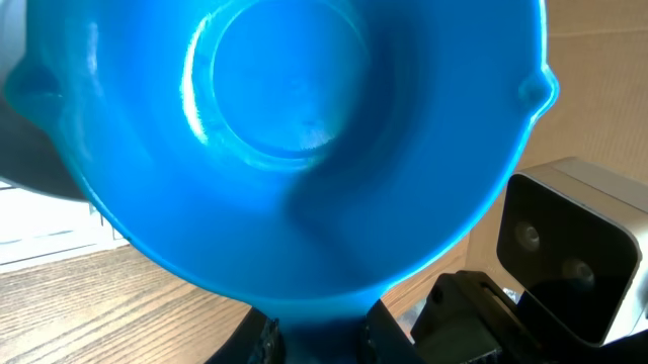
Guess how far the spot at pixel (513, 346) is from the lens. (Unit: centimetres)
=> Estimated at 11.5 cm.
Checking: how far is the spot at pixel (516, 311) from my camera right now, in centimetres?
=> Estimated at 13.4 cm.
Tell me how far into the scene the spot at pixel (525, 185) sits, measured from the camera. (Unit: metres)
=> I'd estimate 0.102 m.
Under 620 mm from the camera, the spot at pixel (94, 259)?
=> yes
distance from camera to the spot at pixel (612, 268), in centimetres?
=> Depth: 8.3 cm.
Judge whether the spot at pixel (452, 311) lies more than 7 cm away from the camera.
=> yes
